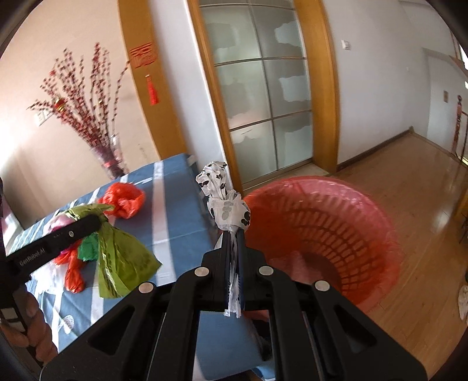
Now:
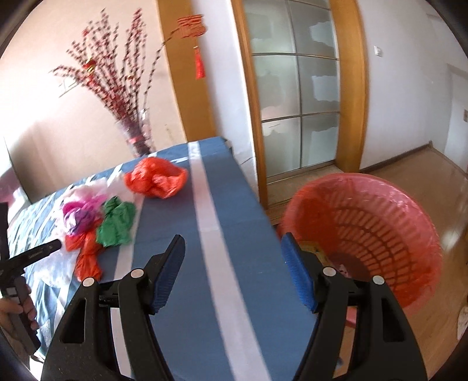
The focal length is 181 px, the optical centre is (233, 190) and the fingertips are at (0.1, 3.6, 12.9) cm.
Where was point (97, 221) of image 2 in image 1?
[78, 241]
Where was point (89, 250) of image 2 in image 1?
[74, 264]
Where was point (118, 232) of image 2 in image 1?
[94, 249]
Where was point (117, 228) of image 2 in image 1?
[93, 246]
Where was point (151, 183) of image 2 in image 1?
[117, 205]
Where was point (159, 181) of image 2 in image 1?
[123, 204]
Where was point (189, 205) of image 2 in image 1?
[148, 222]
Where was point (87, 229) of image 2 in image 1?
[71, 248]
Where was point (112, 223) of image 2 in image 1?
[89, 242]
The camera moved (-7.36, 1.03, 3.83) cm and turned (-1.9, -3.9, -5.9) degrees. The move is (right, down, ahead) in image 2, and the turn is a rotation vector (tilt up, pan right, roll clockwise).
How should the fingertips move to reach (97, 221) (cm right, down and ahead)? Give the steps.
Match in image 1: (78, 241)
Lens distortion: too large to triangulate
Depth ≈ 23.5 cm
Right of the camera ≈ -22.7 cm
Down from the camera ≈ 5.1 cm
Offset = (right, down, depth) − fingertips = (-22.7, 5.1, 23.5) − (0.1, 3.6, 12.9) = (-22.8, 1.5, 10.6) cm
Would the fingertips close on that exact spot? no
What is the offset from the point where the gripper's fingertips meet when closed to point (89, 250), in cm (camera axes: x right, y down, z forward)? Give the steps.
Match in image 1: (74, 264)
Lens distortion: too large to triangulate
Depth ≈ 19.3 cm
Right of the camera ≈ -21.3 cm
Down from the camera ≈ 8.8 cm
Offset = (right, down, depth) − fingertips = (-21.3, 8.8, 19.3) − (0.1, 3.6, 12.9) = (-21.4, 5.2, 6.4) cm
Would the fingertips close on that exact spot? no
